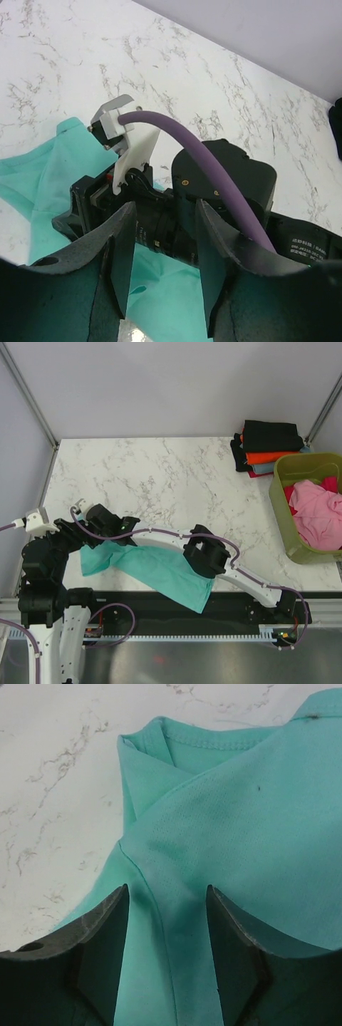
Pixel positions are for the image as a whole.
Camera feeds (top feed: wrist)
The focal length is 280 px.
Only counting the approach direction, the teal t-shirt located at (28,178) is forward of the fingertip plane by six inches.
For the fingers to line up with the teal t-shirt located at (28,178), the hand should shift seven inches to the left.
